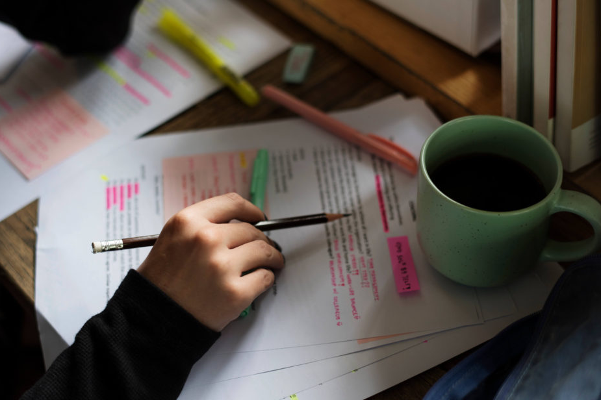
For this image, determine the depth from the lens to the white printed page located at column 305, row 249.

57.2 cm

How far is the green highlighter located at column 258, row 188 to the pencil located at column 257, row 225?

3.9 cm

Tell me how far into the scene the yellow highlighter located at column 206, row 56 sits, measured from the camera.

67.3 cm

